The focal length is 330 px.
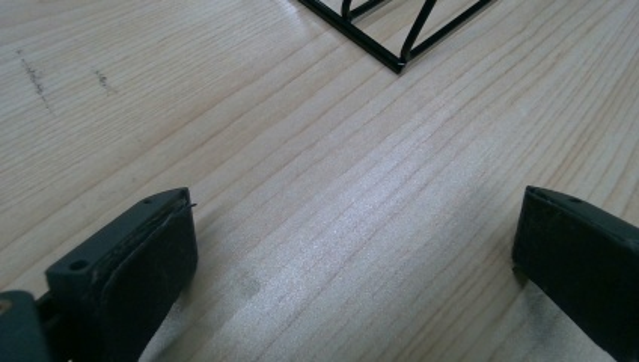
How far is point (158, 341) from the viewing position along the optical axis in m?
0.089

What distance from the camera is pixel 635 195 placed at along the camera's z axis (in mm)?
106

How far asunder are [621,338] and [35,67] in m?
0.202

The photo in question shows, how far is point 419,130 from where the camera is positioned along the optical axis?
118mm

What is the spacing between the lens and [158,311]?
0.070 metres

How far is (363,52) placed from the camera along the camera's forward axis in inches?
5.30

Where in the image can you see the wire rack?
(400, 65)

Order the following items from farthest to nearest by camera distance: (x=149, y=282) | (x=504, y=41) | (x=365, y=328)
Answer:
(x=504, y=41) > (x=365, y=328) > (x=149, y=282)

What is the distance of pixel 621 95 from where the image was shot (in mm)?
124

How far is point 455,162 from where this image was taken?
0.368 feet

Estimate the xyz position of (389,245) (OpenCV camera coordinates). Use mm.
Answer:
(21, 20, 100)

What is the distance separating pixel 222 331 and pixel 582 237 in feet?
0.293

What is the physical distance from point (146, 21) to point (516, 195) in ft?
0.538

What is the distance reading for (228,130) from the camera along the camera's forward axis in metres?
0.119

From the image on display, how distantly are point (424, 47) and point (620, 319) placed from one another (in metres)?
0.108

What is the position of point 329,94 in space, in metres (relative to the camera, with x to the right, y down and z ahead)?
(0.004, -0.033, 0.125)

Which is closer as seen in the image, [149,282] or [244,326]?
[149,282]

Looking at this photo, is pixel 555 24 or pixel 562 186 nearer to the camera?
pixel 562 186
